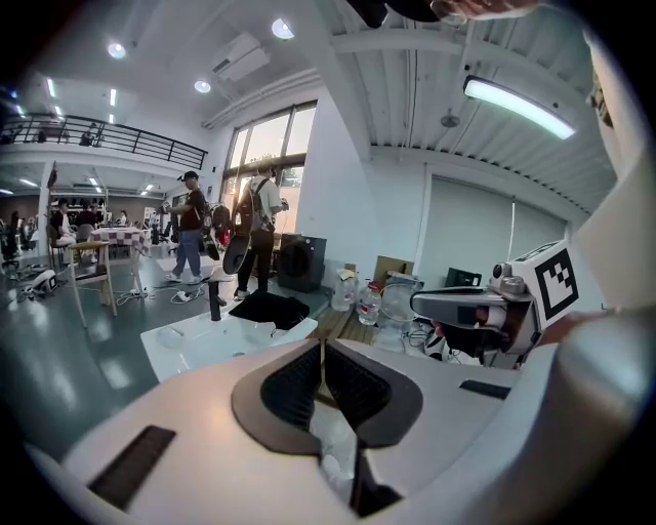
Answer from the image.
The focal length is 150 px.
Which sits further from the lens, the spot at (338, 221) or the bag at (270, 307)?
the spot at (338, 221)
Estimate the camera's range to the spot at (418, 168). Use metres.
2.223 metres
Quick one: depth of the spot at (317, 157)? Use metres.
2.888 metres
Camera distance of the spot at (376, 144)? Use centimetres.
230.4 centimetres
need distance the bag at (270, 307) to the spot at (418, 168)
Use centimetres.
304.4 centimetres
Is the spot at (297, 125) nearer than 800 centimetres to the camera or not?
yes
